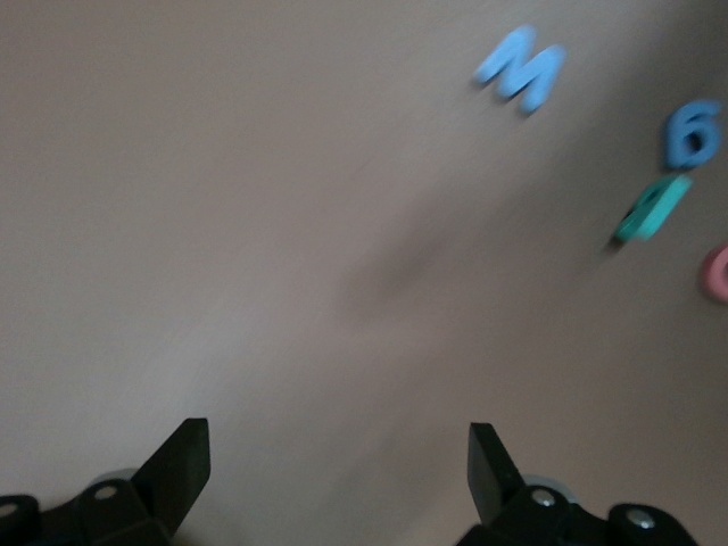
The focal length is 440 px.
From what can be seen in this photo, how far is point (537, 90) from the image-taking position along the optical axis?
23.5 centimetres

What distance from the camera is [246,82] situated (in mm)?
251

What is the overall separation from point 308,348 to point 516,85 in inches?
7.41

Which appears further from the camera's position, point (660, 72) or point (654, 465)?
point (654, 465)

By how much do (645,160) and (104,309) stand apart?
12.97 inches

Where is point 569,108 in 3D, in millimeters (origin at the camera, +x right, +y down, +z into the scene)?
(112, -94, 242)

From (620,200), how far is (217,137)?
232 millimetres

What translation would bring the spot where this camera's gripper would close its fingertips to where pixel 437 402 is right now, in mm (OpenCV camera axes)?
(52, 12, 99)

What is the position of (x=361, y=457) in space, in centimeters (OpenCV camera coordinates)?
(-0.4, 11.1, 27.0)

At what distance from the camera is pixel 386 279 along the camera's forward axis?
10.15 inches

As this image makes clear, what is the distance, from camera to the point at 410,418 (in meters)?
0.266

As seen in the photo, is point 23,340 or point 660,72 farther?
point 23,340

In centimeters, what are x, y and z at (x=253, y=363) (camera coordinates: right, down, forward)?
(-7.0, 5.2, 26.8)

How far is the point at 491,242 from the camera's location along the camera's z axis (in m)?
0.252

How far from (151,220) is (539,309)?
9.24 inches

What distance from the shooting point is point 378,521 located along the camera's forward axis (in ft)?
0.898

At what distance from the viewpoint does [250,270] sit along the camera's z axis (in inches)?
10.32

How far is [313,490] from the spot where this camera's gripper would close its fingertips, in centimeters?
13.3

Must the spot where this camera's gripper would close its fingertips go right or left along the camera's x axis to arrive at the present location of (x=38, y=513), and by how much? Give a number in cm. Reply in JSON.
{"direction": "left", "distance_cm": 6.6}

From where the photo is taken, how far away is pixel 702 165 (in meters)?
0.241

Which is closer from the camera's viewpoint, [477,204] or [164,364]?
[477,204]

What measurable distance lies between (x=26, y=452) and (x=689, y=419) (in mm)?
412

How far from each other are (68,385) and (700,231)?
38.9cm

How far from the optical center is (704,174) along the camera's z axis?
0.793 feet

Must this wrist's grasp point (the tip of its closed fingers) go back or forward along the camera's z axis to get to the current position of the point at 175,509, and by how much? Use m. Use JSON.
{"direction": "back", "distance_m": 0.040}
